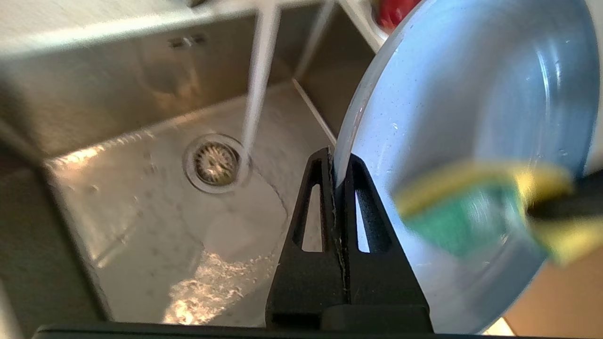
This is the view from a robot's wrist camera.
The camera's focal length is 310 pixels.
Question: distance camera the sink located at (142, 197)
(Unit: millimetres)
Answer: 505 mm.

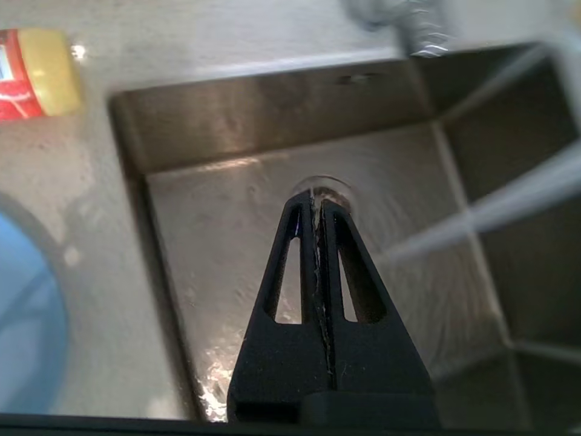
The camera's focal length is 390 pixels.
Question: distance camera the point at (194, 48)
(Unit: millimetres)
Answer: 333 mm.

